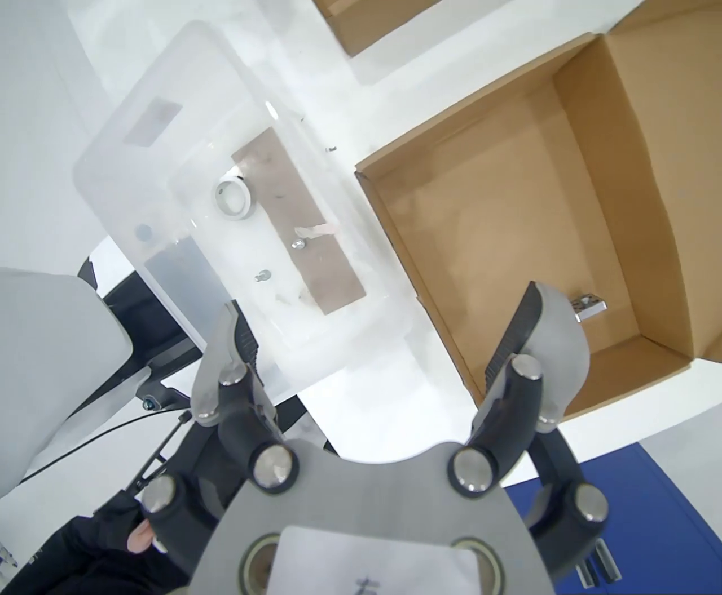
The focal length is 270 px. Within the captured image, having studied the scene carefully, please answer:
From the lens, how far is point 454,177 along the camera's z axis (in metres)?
0.277

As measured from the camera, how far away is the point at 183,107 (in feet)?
0.819

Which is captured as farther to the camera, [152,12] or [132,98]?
[152,12]

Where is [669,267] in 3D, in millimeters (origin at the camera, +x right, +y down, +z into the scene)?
(269, -15, 237)

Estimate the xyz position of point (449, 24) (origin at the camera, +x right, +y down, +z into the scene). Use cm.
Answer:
(7.0, -24.8, 24.5)

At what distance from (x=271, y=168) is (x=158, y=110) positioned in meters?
0.115

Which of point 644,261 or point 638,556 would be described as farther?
point 638,556

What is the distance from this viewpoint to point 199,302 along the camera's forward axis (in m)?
0.293

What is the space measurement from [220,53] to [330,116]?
110 mm

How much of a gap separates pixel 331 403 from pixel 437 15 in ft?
1.509

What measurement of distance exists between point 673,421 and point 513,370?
47.9 cm

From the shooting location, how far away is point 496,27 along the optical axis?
24.4cm

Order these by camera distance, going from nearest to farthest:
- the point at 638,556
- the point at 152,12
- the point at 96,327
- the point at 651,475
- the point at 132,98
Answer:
the point at 132,98 < the point at 152,12 < the point at 96,327 < the point at 638,556 < the point at 651,475

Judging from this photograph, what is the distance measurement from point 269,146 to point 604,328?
1.434 feet

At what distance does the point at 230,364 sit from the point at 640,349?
404mm

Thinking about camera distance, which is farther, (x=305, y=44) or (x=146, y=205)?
(x=146, y=205)

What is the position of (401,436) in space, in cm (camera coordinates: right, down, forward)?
(3.9, 21.9, 38.2)

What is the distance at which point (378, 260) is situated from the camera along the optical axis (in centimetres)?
31.9

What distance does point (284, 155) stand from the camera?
0.968 ft

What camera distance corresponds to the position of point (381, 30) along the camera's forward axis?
0.789 ft

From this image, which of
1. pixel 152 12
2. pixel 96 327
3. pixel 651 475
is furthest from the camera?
pixel 651 475

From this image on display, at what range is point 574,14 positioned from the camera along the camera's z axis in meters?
0.235

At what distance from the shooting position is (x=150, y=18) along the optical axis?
258 millimetres
